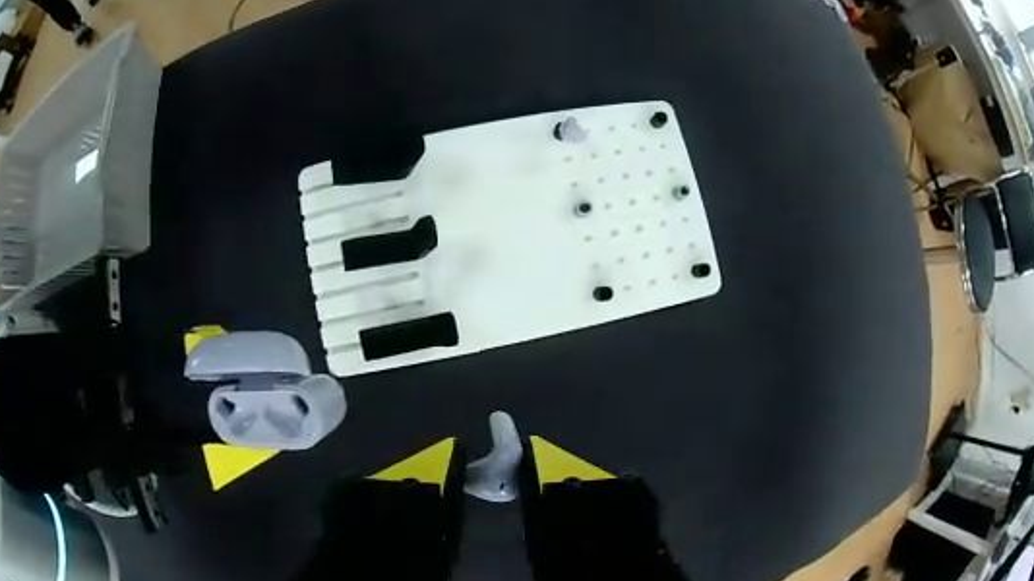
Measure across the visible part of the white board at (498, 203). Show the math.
True size ≈ 15.6 cm
Edges: (481, 125), (528, 339)
Size in the image = √((528 - 481)² + (339 - 125)²) = 219 px
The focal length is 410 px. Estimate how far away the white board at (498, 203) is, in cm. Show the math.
Depth = focal length · true size / size in the image = 410 · 15.6 / 219 = 29.2 cm
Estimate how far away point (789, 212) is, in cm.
29.3
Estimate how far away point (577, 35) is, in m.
0.292
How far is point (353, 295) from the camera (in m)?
0.272
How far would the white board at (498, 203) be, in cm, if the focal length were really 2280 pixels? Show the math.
Depth = focal length · true size / size in the image = 2280 · 15.6 / 219 = 162.4 cm
